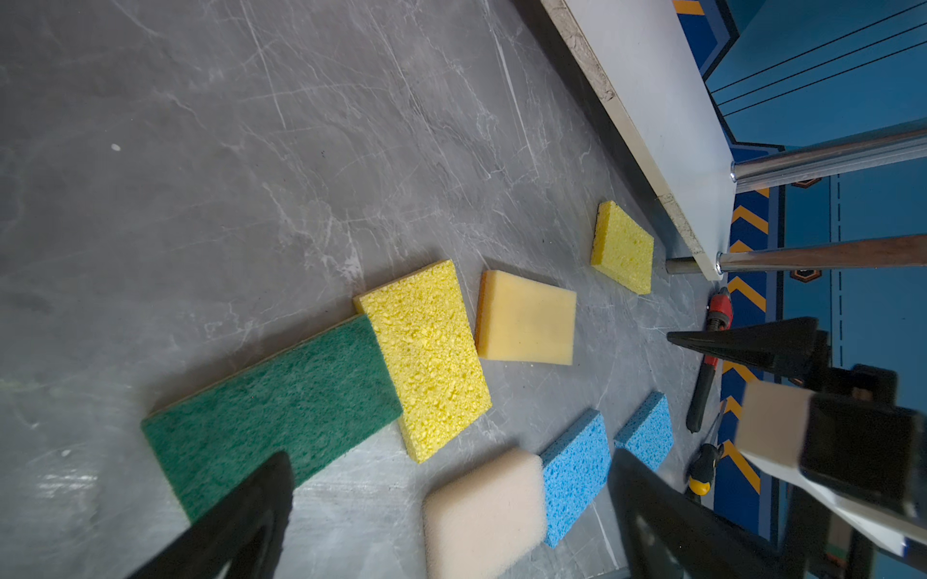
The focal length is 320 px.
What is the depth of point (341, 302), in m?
0.215
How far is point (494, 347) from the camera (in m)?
0.266
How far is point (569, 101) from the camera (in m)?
0.368
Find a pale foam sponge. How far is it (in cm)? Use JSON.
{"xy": [484, 513], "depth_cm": 25.0}
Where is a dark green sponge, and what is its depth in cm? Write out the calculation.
Position in the image: (314, 399)
Edges: (251, 366), (306, 479)
Size in pixels = sqrt((306 - 251)**2 + (479 - 366)**2) = 126 px
Physical size ~ 6.7 cm
Depth = focal length * physical size / size in pixels = 320 * 6.7 / 126 = 17.0 cm
